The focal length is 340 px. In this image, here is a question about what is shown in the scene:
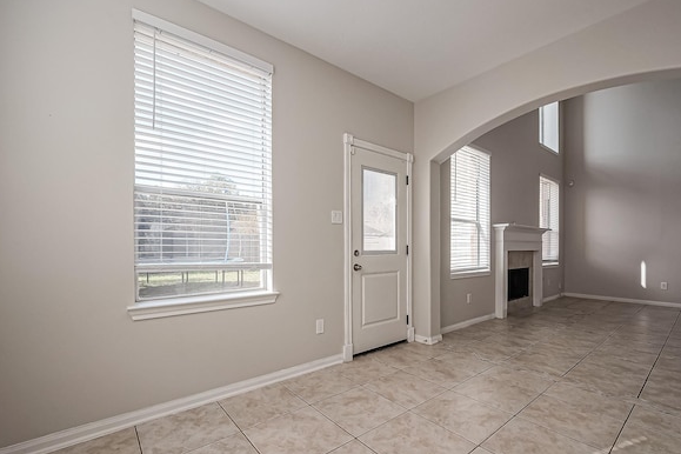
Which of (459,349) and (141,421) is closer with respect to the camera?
(141,421)

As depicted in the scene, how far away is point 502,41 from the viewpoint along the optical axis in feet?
9.32

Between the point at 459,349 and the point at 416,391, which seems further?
the point at 459,349

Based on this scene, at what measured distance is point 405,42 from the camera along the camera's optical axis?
287 cm

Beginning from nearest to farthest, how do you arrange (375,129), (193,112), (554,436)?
(554,436)
(193,112)
(375,129)

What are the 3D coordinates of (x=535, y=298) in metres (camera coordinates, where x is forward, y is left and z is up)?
(6.26, -3.60, -1.30)

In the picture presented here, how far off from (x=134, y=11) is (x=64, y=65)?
1.85ft

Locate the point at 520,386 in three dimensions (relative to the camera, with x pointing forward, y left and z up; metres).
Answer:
(2.77, -1.45, -1.28)

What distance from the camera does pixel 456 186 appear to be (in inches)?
179

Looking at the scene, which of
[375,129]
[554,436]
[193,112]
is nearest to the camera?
[554,436]

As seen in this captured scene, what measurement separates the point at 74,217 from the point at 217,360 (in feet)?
4.39

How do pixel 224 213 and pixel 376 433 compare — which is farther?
pixel 224 213

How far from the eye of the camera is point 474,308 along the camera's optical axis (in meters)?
4.84

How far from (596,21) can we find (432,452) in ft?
10.7

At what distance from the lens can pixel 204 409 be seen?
2373 mm

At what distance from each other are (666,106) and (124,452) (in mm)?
9153

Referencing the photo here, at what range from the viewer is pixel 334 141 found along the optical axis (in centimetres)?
324

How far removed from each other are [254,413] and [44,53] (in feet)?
8.26

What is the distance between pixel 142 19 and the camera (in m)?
2.15

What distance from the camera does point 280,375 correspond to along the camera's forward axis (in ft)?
9.36

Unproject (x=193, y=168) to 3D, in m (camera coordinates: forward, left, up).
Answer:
(2.41, 1.05, 0.42)

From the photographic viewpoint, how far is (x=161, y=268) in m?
2.26

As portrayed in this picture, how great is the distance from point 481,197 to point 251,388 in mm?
3976
